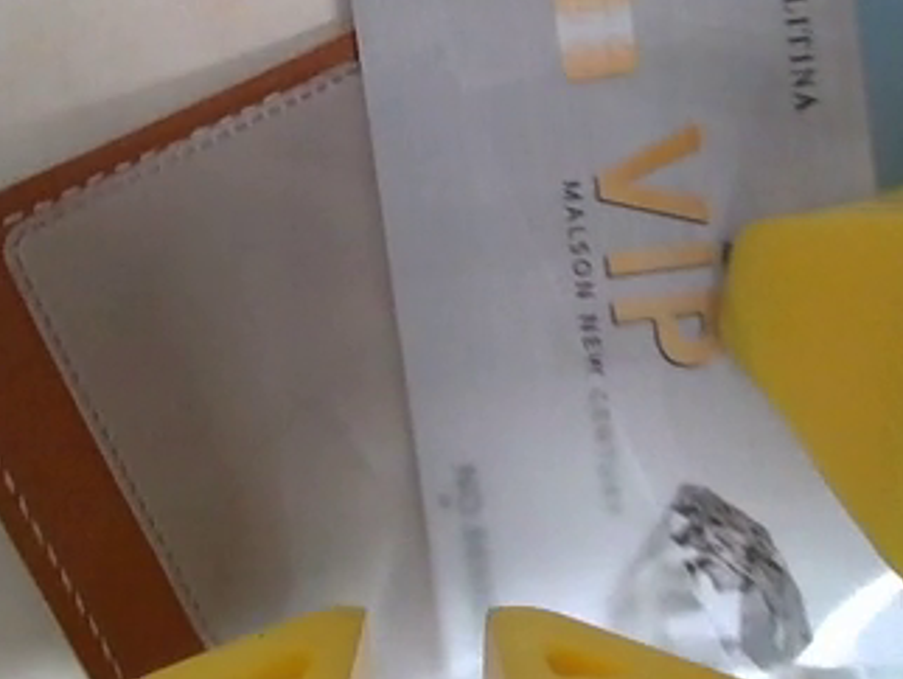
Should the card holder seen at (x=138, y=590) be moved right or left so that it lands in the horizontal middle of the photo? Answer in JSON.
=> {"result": "right"}
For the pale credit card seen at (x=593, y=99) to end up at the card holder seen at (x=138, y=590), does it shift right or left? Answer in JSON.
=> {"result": "left"}
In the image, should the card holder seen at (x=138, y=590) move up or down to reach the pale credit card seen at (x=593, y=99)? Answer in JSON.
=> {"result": "up"}
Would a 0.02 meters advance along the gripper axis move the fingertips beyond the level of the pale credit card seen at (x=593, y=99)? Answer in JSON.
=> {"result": false}
